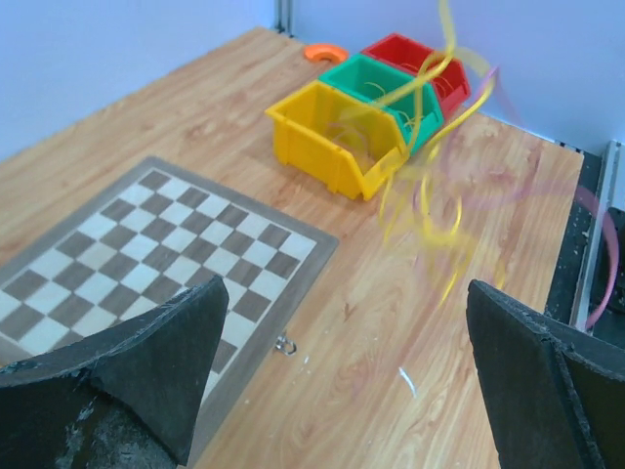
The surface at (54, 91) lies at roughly 61.4cm from the camera.
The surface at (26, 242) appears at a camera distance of 51.0cm.
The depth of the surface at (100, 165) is 60.2cm.
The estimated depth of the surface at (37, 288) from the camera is 44.4cm.
